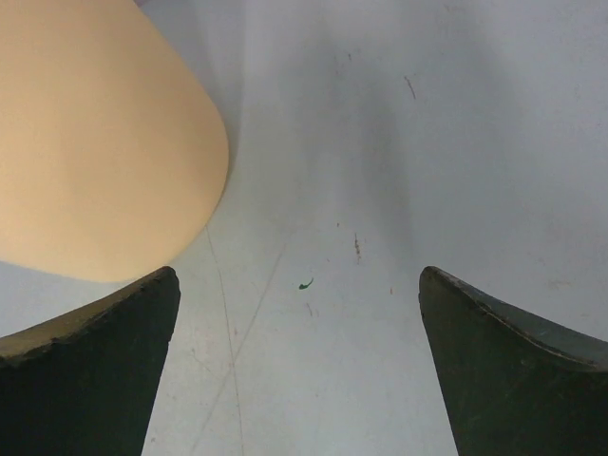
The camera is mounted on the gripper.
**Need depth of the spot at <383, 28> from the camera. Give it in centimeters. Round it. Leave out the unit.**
37

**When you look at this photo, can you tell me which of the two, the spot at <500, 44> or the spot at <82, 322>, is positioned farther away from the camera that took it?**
spot at <500, 44>

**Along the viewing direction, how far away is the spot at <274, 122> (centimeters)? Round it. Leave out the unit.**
37

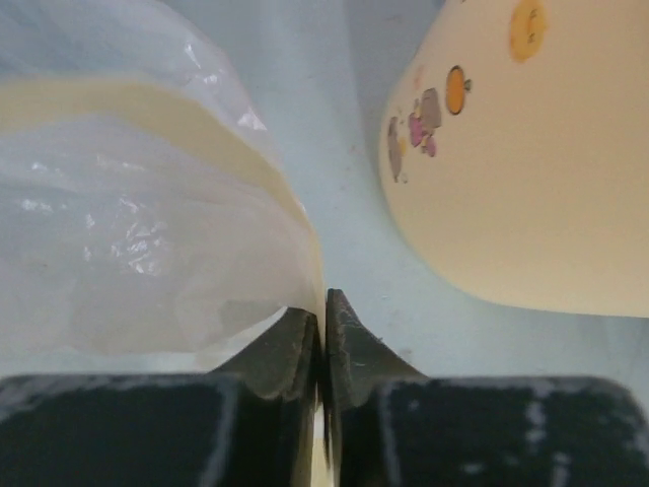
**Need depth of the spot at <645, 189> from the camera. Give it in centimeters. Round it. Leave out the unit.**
13

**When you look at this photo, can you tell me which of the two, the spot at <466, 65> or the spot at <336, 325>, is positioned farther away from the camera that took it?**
spot at <466, 65>

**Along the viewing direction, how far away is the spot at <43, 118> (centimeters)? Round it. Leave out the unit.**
24

